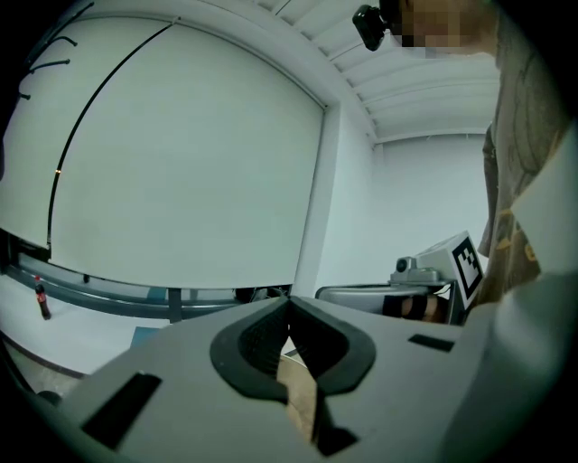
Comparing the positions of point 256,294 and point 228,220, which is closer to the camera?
point 228,220

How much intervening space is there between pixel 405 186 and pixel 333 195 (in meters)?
1.236

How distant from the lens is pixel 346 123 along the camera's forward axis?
116.5 cm

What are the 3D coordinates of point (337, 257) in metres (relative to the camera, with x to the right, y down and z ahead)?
(0.445, 0.241, 1.179)

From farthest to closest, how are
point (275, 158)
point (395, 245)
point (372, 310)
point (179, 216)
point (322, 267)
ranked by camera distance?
point (395, 245), point (322, 267), point (275, 158), point (179, 216), point (372, 310)

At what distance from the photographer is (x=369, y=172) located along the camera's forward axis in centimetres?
159.7

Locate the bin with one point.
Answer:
(300, 391)

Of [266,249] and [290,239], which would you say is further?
[290,239]

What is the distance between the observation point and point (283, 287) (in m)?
1.150

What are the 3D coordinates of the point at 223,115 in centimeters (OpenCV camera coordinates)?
(-40.0, -71.7, 65.1)

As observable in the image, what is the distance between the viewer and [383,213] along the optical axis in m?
1.589

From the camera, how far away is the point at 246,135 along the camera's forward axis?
0.764m

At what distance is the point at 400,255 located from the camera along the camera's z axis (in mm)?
1372

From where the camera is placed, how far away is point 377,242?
1.598m

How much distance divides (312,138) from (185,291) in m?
1.786

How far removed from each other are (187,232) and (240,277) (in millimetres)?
425

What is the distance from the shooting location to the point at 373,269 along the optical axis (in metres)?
1.573

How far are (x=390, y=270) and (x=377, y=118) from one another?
210.5 centimetres
